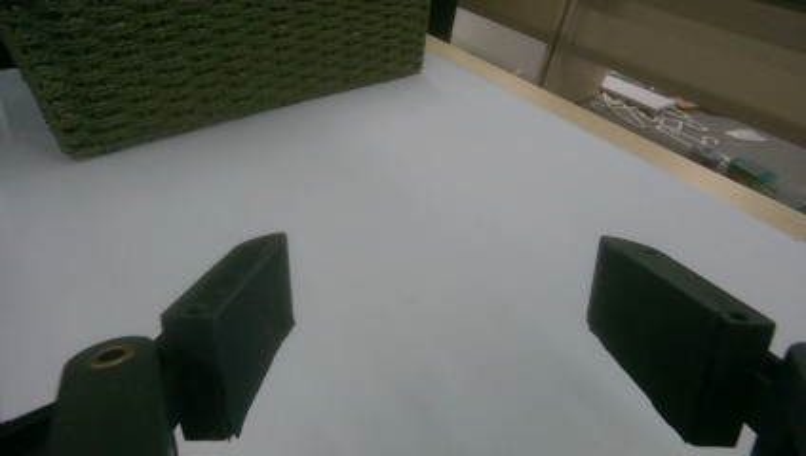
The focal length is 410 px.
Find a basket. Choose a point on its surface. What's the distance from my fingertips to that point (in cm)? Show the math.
Where the fingertips would meet: at (434, 260), depth ≈ 11.2 cm
Basket: at (143, 71), depth ≈ 31.3 cm
Ahead = object depth − fingertip depth = 31.3 − 11.2 = 20.1 cm
Right of the fingertips ≈ -20.6 cm
Down from the fingertips ≈ -13.0 cm
Total distance = √(ahead² + right² + down²) = √(20.1² + (-20.6)² + (-13.0)²) = 31.6 cm
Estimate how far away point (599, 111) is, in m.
1.97
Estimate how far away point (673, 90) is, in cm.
140.1
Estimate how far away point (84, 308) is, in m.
0.23
